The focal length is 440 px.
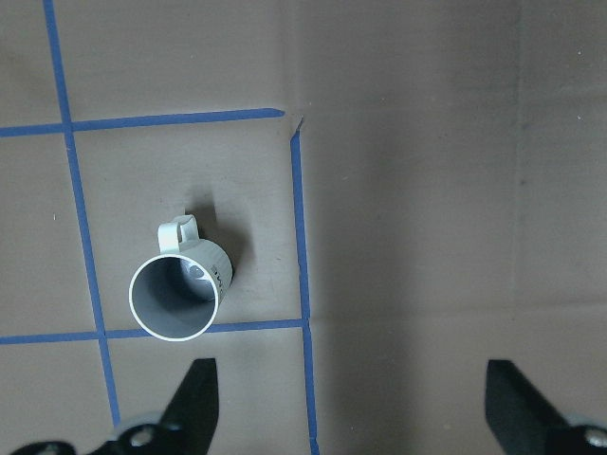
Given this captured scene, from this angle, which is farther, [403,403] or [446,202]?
[403,403]

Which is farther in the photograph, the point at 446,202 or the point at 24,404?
the point at 24,404

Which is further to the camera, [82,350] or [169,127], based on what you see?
[82,350]

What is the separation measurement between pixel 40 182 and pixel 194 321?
0.226 metres

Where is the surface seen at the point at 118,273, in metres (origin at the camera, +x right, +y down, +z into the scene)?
(-0.217, 0.053, 0.498)

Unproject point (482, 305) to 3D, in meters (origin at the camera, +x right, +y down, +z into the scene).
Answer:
(0.195, 0.091, 0.506)

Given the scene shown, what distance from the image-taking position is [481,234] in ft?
1.601

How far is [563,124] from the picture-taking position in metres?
0.464

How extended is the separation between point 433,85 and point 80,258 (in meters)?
0.425

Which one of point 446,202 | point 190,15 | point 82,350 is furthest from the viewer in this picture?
point 82,350

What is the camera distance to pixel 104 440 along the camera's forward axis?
0.538m

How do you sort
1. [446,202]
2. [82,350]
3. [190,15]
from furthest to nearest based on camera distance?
[82,350] > [446,202] > [190,15]

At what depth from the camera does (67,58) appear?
0.446m

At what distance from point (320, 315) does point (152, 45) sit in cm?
33.7

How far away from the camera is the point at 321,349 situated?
516 millimetres

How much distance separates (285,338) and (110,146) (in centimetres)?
28.6

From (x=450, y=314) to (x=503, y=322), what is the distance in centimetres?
6.2

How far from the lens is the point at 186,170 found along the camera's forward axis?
473 millimetres

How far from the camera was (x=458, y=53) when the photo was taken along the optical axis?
448 millimetres

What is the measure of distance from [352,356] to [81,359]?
0.319 meters

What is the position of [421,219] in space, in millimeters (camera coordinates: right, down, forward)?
(120, -8, 484)

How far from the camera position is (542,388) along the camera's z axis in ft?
1.734

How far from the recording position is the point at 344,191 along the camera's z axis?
0.478 m
